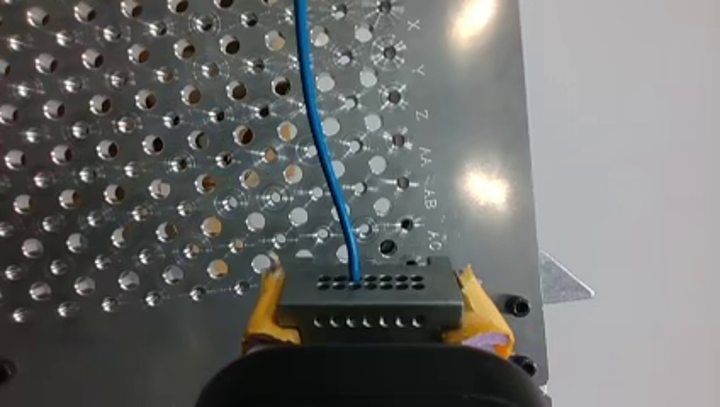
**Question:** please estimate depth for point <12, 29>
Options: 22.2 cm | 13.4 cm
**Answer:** 22.2 cm

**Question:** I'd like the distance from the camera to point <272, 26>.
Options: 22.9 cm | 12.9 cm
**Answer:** 22.9 cm

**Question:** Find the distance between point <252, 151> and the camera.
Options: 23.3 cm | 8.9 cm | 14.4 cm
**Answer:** 23.3 cm

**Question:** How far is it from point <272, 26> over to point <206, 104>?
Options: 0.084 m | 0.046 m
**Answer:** 0.046 m

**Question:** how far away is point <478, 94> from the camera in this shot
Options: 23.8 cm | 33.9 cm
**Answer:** 23.8 cm

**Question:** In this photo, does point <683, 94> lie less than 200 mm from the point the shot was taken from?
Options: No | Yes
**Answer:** No

